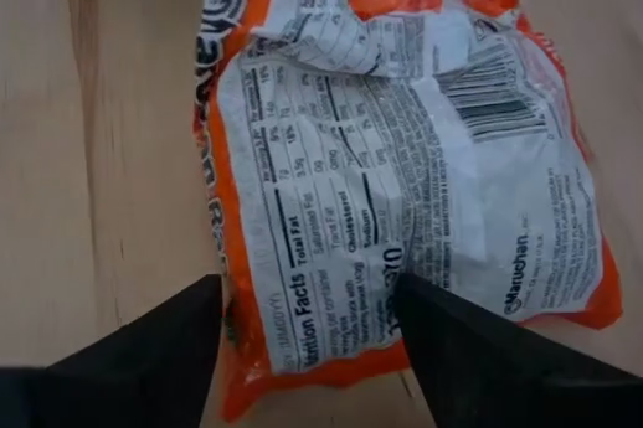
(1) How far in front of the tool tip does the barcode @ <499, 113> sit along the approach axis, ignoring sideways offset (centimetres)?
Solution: 1.0 cm
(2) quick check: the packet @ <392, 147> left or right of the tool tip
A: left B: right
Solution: B
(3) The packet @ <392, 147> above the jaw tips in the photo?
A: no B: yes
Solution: B
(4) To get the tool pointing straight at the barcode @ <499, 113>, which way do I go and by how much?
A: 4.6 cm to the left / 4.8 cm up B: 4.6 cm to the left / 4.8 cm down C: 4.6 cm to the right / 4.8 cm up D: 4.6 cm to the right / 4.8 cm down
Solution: C
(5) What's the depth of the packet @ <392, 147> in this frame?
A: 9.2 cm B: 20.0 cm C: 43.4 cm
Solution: A
